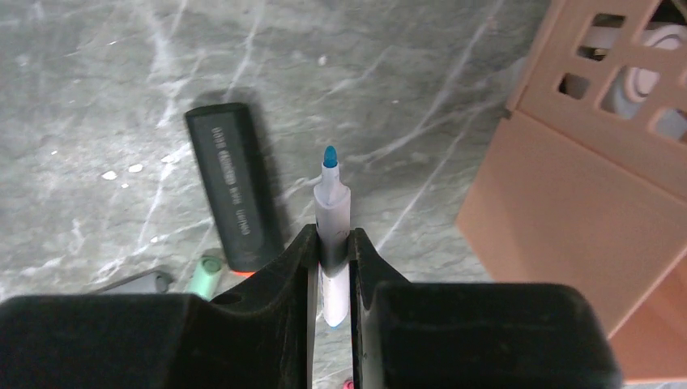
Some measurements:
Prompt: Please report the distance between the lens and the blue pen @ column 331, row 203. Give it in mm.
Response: 126 millimeters.

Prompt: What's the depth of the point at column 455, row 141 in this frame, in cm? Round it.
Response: 16 centimeters.

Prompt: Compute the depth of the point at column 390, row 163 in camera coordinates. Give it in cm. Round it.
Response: 16 centimeters.

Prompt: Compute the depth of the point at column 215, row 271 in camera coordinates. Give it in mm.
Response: 166 millimeters.

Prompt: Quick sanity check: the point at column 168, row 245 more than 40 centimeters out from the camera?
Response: No.

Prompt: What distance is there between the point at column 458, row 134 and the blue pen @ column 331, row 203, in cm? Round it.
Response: 7 centimeters.

